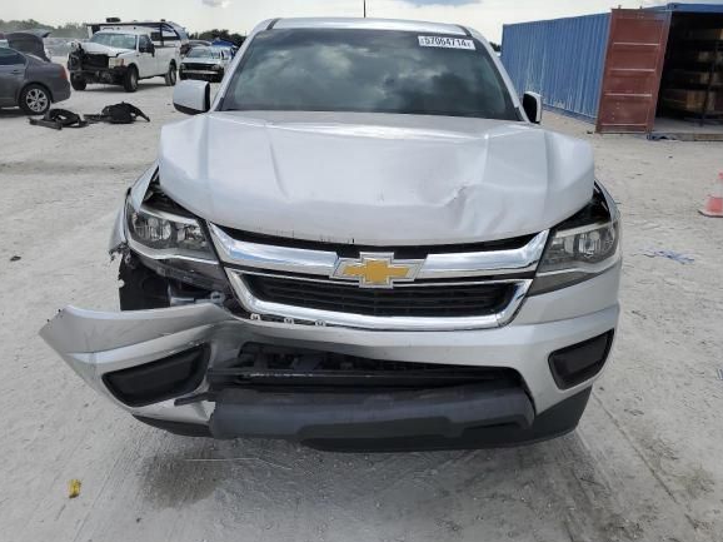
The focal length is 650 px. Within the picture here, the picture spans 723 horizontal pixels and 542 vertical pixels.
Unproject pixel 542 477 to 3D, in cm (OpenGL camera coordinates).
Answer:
(76, -87, -276)

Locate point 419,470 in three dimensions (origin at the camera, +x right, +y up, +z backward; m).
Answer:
(0.25, -0.85, -2.79)

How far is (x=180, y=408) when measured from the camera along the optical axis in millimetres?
2214

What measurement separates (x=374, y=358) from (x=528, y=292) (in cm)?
55

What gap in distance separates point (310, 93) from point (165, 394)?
1883 millimetres

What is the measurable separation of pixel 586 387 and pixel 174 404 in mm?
1435

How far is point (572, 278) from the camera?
2.20 meters

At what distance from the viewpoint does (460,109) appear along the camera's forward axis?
3479 mm

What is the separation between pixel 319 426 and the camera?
206 cm

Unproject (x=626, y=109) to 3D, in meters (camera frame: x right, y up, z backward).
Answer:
(5.74, 3.50, -14.00)

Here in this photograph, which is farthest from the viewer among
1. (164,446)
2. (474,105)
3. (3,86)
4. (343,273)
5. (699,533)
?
(3,86)

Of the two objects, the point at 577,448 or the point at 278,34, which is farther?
the point at 278,34

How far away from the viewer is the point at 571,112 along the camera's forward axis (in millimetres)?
16485

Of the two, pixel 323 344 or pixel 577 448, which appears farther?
pixel 577 448

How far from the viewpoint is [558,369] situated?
2.20 metres

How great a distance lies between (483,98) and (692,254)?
334 centimetres

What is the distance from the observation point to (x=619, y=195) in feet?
27.0

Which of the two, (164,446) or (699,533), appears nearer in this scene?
(699,533)

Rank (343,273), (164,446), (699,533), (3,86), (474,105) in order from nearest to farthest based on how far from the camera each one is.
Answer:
(343,273) < (699,533) < (164,446) < (474,105) < (3,86)

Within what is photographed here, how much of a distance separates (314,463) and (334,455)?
0.11m

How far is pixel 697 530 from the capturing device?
246 centimetres

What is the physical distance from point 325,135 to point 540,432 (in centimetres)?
138

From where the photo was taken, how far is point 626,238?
6.27m
